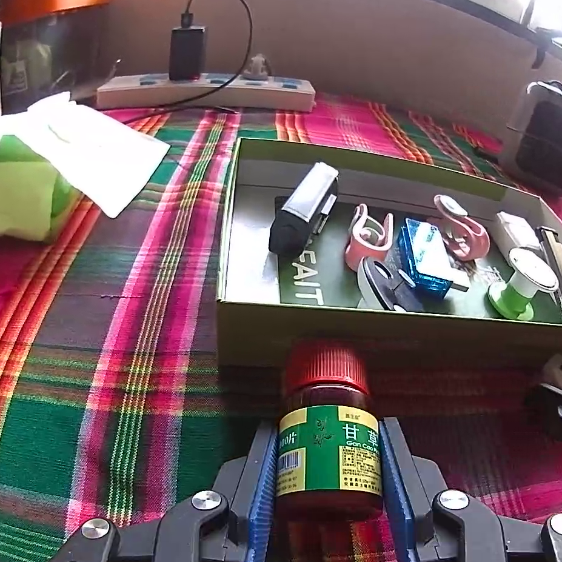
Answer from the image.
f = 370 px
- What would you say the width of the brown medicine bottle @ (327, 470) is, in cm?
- ~3.0 centimeters
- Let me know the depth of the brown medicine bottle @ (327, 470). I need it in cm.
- ~9.5 centimeters
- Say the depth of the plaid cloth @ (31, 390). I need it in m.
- ~0.115 meters
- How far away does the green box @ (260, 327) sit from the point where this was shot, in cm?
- ~12.6 centimeters
